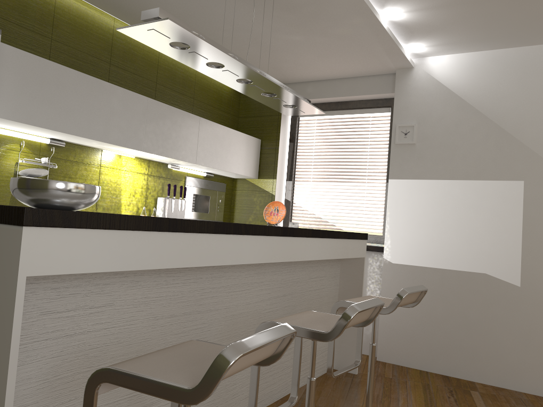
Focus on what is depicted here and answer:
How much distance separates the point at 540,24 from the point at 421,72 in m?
1.02

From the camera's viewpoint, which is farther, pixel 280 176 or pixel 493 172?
pixel 280 176

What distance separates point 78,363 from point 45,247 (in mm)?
588

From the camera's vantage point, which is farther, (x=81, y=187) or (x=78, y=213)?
(x=81, y=187)

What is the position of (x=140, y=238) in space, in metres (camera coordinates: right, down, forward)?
(-0.47, 0.13, 1.71)

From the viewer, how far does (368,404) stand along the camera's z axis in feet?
9.06

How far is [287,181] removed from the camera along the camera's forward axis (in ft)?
17.0

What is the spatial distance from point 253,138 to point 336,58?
1274mm

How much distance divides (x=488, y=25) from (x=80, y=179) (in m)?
3.29

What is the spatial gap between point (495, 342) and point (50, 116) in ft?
12.1

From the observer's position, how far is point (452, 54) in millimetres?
4129

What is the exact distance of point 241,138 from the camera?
484 centimetres

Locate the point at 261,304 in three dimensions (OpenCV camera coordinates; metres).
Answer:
(-0.06, 0.61, 2.86)

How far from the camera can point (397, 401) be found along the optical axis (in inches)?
128

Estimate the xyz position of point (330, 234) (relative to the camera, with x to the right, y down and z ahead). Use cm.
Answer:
(40, 21, 319)

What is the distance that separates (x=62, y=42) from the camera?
3418mm

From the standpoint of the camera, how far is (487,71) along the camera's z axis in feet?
13.1

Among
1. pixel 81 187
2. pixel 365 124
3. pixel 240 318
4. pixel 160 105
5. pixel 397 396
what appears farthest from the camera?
pixel 365 124

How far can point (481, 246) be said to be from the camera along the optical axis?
3895 mm

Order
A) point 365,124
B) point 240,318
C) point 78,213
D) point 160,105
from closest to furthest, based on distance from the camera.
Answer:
point 78,213 → point 240,318 → point 160,105 → point 365,124

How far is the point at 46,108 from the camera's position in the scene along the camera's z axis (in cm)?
297

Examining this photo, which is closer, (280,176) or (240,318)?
(240,318)

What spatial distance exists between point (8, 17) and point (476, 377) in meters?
4.34
